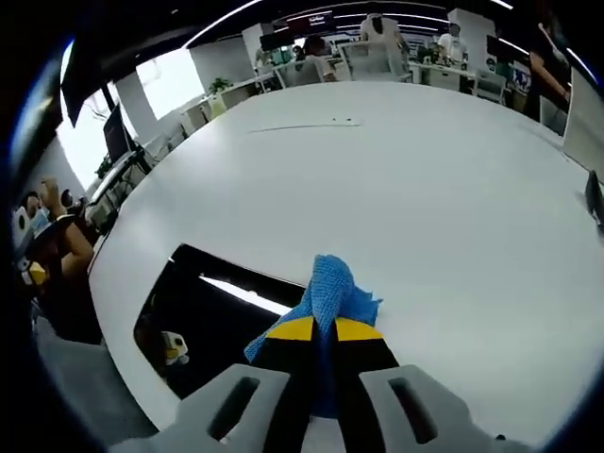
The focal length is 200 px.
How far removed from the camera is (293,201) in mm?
240

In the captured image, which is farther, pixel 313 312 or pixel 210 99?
pixel 210 99

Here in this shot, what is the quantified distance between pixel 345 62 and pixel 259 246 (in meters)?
1.757

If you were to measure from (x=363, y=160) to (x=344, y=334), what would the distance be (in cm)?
24.7

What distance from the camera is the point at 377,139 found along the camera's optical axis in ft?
1.016

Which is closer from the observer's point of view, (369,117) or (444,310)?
(444,310)

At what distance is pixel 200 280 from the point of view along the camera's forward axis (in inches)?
7.24

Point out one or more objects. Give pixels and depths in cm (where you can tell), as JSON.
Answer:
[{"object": "mirror", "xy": [212, 316]}, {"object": "white table", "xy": [425, 189], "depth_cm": 21.2}, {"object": "blue cleaning cloth", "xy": [331, 293], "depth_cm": 10.4}]

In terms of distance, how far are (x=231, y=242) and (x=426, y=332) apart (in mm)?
214

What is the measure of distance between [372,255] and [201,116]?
511.8cm

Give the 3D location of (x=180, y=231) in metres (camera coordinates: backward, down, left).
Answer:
(-0.254, 0.004, 0.199)

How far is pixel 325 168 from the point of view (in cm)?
27.5

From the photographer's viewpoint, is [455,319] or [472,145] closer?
[455,319]

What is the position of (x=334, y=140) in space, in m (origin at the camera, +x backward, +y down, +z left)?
(-0.332, -0.161, -0.041)

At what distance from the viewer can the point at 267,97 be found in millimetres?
836

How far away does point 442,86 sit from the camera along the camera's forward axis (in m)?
1.543

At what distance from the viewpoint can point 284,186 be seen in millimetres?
264

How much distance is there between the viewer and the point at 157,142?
10.740 ft
